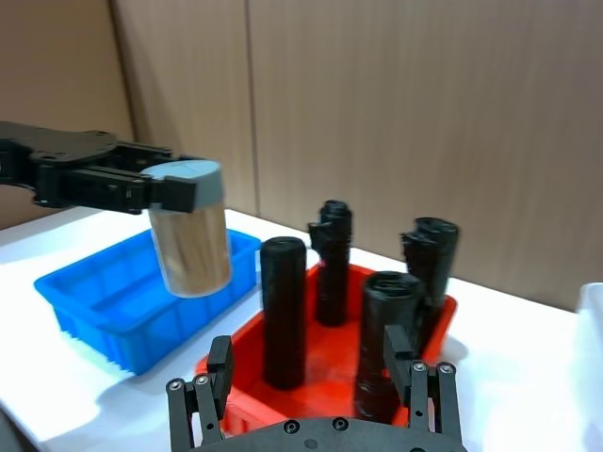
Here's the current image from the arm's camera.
what is distance of the point at (116,424) to the camera
Round it.
Answer:
about 14 inches
Depth of the point at (365,38) from the viewer? Round it.
Answer:
about 21 inches
The held jar at (192,232) is how far from the point at (41,31)? Round it.
Answer:
about 29 inches
What's the range from the camera to the point at (381,255)? Round it.
Answer:
about 25 inches
How far does the point at (326,283) lie from the point of view of this shot? Round it.
Answer:
about 18 inches
Does the camera see the held jar at (192,232) at a greater distance than the point at (578,185)? (yes/no)
Answer:
no
I need to know which is nearer the camera, the point at (41,31) or the point at (57,315).
Answer:
the point at (57,315)
